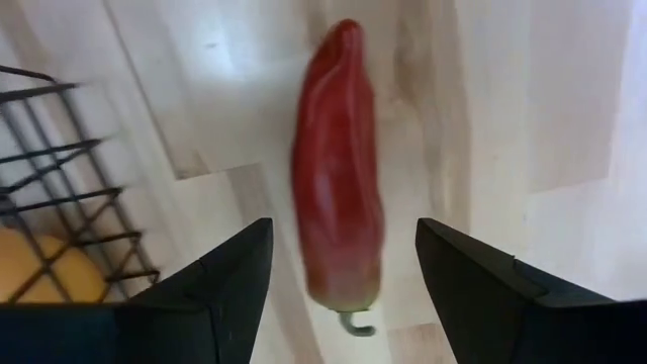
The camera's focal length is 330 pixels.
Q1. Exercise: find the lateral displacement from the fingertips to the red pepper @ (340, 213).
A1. Left by 0.3 centimeters.

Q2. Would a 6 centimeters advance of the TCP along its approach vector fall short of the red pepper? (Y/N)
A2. N.

